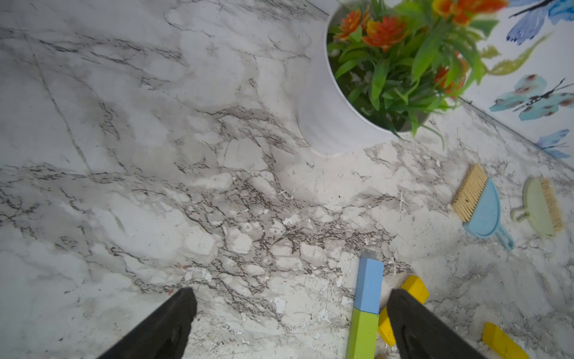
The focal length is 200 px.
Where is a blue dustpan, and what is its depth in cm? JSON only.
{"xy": [483, 226], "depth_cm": 36.5}
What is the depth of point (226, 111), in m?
0.251
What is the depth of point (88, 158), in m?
0.199
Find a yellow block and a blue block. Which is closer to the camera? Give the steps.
Yellow block: at (495, 337), depth ~ 31.8 cm
Blue block: at (369, 278), depth ~ 26.3 cm
Comparison: 26.3 < 31.8
Closer: blue block
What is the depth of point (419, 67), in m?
0.111
